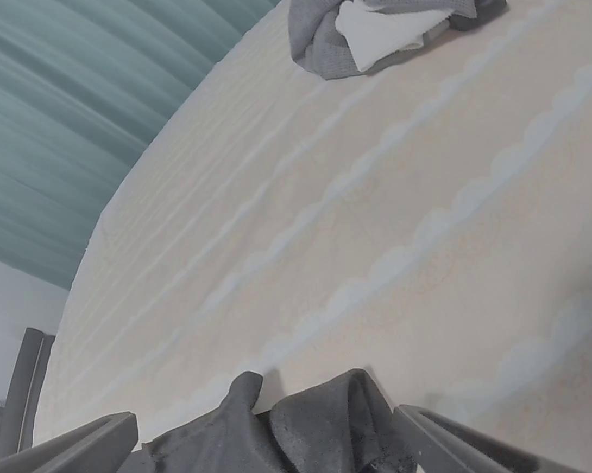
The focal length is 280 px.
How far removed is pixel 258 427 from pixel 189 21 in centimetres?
152.5

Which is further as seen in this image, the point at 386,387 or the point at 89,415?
the point at 89,415

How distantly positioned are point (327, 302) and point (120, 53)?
1.541 metres

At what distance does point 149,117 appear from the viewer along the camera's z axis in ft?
4.346

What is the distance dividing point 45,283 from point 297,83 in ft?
8.804

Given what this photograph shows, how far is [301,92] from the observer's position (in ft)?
1.091

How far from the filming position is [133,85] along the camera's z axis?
3.917 feet

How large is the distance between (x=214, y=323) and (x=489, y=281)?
197 mm

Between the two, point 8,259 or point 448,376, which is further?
point 8,259

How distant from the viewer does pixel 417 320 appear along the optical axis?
0.128 metres

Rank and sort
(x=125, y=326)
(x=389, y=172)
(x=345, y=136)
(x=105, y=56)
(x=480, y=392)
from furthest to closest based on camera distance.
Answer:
(x=105, y=56)
(x=125, y=326)
(x=345, y=136)
(x=389, y=172)
(x=480, y=392)

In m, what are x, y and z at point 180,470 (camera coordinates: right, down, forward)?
(-0.082, 0.173, 0.153)

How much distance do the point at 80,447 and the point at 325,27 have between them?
0.375 m

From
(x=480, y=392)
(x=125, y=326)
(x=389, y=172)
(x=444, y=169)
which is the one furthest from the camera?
(x=125, y=326)

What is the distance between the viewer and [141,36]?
105.6cm

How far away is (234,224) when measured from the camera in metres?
0.278

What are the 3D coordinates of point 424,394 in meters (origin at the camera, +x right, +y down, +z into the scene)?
(0.058, 0.067, 0.107)

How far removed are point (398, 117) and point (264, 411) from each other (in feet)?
0.728

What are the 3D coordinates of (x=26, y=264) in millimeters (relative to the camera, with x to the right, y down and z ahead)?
(-2196, 165, 1676)

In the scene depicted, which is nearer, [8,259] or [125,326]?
[125,326]

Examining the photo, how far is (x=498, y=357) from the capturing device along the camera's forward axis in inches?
3.83

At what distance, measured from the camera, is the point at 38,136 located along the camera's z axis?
3.807 feet

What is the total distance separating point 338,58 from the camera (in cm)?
26.9
